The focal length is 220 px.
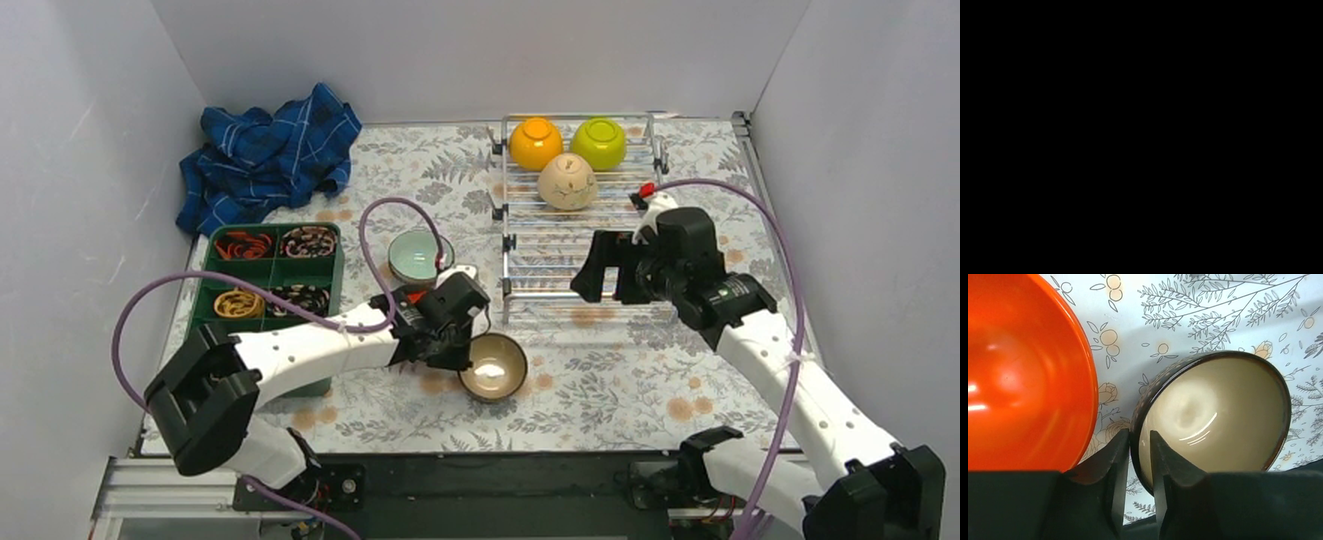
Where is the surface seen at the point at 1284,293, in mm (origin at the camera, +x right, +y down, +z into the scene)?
(115, -93, 172)

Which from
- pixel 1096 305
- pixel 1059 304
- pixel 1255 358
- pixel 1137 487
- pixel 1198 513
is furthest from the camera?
pixel 1137 487

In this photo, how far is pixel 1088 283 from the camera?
144 millimetres

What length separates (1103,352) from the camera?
0.164 metres

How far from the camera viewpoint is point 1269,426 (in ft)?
0.510

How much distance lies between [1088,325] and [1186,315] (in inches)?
2.90

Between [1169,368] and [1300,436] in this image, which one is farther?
[1300,436]

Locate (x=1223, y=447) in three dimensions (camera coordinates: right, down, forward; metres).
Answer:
(0.069, 0.032, 0.179)

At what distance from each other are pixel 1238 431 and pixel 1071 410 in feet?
0.428

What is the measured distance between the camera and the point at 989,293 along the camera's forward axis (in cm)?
12.5

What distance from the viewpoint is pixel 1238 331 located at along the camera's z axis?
0.177 m

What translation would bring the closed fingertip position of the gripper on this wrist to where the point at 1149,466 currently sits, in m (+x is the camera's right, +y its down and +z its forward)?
(0.007, 0.024, 0.009)

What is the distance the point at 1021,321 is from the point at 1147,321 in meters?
0.084

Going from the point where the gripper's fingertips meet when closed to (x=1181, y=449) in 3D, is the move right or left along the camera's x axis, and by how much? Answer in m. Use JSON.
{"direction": "right", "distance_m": 0.036}

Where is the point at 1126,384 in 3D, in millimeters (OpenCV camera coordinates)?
(-12, -20, 177)

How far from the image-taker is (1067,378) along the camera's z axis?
152mm

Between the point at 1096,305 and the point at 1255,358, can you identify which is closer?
the point at 1255,358

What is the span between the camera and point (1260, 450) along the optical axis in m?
0.163

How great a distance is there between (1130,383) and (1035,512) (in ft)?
0.498

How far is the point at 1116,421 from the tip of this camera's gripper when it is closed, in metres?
0.045

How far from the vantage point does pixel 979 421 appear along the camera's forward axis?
162 millimetres

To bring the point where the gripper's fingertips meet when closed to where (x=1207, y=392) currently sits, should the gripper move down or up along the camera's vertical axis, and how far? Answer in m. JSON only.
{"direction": "up", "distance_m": 0.032}

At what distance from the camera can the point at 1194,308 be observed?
164 mm

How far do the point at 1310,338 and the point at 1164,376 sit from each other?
0.155 m

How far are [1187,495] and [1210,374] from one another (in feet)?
0.445

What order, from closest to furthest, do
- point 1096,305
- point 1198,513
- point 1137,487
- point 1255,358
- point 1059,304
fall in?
point 1198,513, point 1059,304, point 1255,358, point 1096,305, point 1137,487

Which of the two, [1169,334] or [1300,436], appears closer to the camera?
[1169,334]
